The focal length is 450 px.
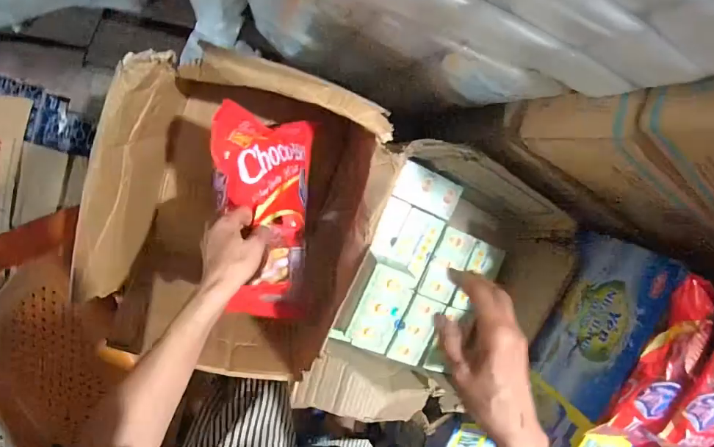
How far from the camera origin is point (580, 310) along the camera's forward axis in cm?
66.6

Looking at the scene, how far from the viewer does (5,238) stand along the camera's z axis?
684 millimetres

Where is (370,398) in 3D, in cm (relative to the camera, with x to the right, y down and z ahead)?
(2.2, 30.2, 74.3)

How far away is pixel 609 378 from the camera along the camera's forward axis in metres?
0.556

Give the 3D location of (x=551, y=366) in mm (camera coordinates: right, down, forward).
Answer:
(322, 230, 671)

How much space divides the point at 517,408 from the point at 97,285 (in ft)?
1.763

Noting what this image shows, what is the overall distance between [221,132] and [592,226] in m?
0.578

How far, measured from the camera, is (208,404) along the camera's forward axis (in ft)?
1.790

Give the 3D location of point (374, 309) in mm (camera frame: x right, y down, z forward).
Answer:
(29, 141, 733)

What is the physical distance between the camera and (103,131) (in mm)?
466

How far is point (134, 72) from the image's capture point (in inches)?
18.01

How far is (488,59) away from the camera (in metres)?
0.476

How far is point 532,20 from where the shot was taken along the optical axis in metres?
0.351

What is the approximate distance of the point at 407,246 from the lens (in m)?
0.808
